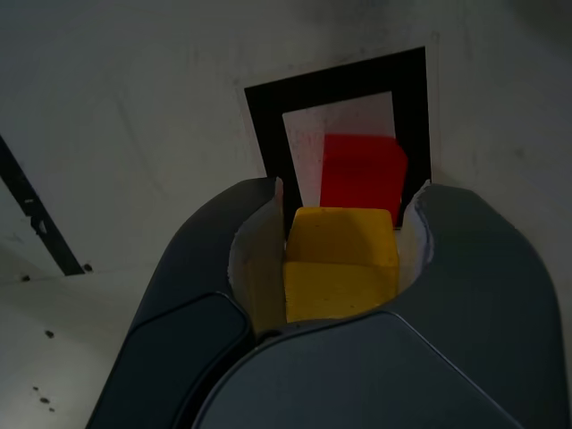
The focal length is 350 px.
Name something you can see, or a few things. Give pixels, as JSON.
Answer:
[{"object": "red cube", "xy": [362, 169]}, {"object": "yellow cube", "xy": [341, 261]}]

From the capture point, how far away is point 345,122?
198 mm

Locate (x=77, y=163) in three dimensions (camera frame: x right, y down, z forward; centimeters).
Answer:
(-13.9, -3.5, 23.3)

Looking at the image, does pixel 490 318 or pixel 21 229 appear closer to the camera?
pixel 490 318

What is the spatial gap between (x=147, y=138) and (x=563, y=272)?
282 millimetres

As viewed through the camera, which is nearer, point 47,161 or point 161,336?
point 161,336

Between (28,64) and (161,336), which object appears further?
(28,64)

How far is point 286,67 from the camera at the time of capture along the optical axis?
188 mm

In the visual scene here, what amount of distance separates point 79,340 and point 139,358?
31.9 centimetres

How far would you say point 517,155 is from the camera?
19.5cm

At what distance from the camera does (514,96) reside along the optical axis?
0.594 ft

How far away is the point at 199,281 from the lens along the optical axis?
0.258 ft

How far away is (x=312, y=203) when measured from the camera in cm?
22.4

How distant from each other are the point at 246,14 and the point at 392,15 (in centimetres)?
7.4

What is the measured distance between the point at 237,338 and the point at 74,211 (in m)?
0.24

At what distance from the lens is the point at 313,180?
0.22 metres

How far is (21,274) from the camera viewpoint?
292 mm

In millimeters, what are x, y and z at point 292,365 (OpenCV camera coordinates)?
(2, 25, 59)
